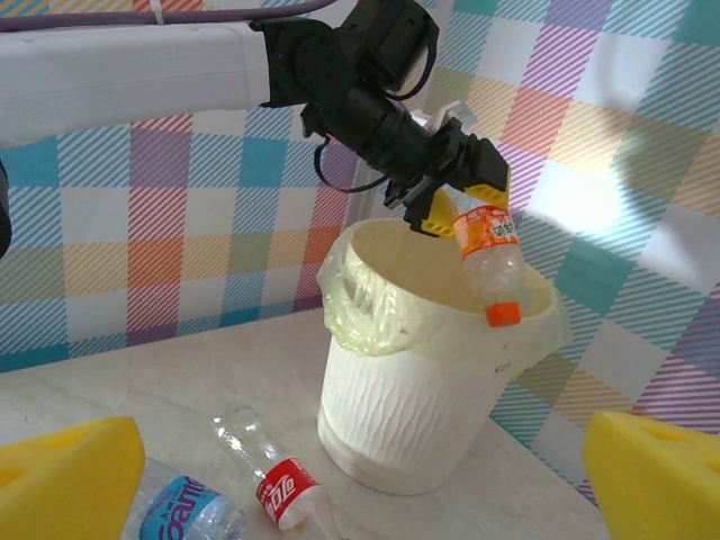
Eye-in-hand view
### You're trying to reach the orange label at pixel <484, 227>. Move left or right?
right

### Give me the side offset to the blue label at pixel <176, 506>, measured from the fingertips. Give it in inches.
left 6.9 in

### Please report the up or down distance, in the wrist camera image, between the gripper's pointing line and the blue label at pixel <176, 506>. Give it in inches.
down 12.6 in

